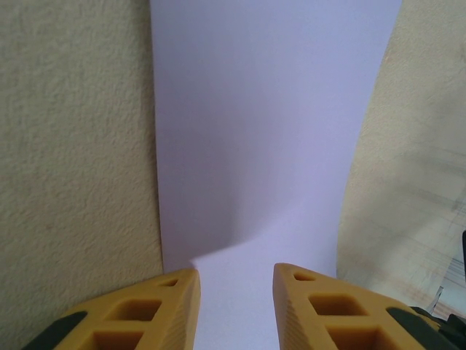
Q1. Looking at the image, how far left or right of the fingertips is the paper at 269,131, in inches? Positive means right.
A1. 0.5

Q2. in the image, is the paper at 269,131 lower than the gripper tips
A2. no

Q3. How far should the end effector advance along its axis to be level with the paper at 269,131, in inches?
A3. 0.8

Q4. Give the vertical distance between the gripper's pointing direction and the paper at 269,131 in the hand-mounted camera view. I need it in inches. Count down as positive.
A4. -1.7

